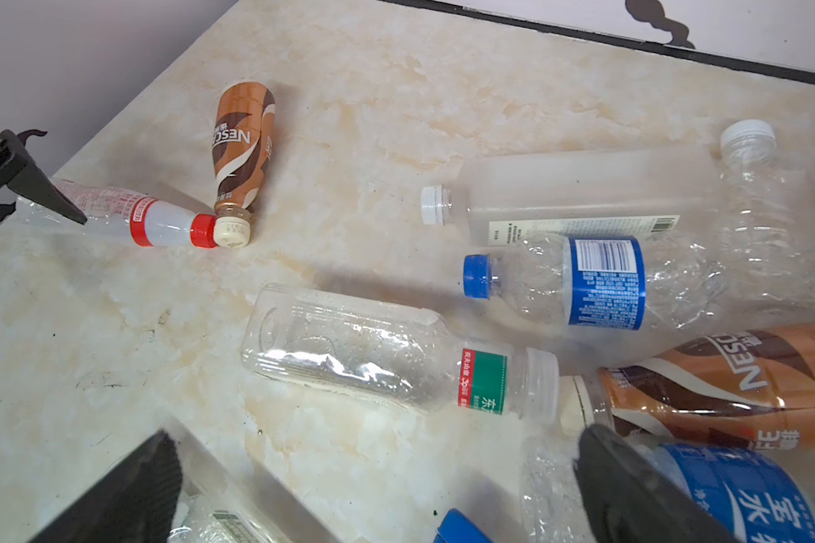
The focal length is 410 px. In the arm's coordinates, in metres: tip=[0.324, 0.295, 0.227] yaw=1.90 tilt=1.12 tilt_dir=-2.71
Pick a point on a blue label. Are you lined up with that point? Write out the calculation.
Blue label: at (608, 275)
Spot straight below the gripper: (443, 508)
Error right in the image ~ 0.121 m
Error up in the image ~ 0.109 m
Image right, in the arm's axes = (cos(yaw), sin(yaw)) = (cos(1.90), sin(1.90)) = (-0.323, 0.946)
Image up, in the arm's axes = (-sin(yaw), cos(yaw)) = (-0.946, -0.323)
Move = error right * image right + error up * image up = 0.121 * (-0.323, 0.946) + 0.109 * (-0.946, -0.323) = (-0.142, 0.079) m
Target = tip + move = (0.324, 0.295) + (-0.142, 0.079) = (0.182, 0.374) m
Length of the move = sqrt((-0.142)**2 + 0.079**2) = 0.162 m
Lined up (within 0.02 m)? 0.162 >= 0.02, so no
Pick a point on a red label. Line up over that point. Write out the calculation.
Red label: at (146, 201)
Spot straight below the gripper: (443, 508)
Error right in the image ~ -0.258 m
Error up in the image ~ 0.235 m
Image right, in the arm's axes = (cos(yaw), sin(yaw)) = (cos(1.90), sin(1.90)) = (-0.323, 0.946)
Image up, in the arm's axes = (-sin(yaw), cos(yaw)) = (-0.946, -0.323)
Move = error right * image right + error up * image up = -0.258 * (-0.323, 0.946) + 0.235 * (-0.946, -0.323) = (-0.139, -0.320) m
Target = tip + move = (0.324, 0.295) + (-0.139, -0.320) = (0.185, -0.025) m
Length of the move = sqrt((-0.139)**2 + (-0.320)**2) = 0.349 m
Already lined up (within 0.02 m)? 0.349 >= 0.02, so no
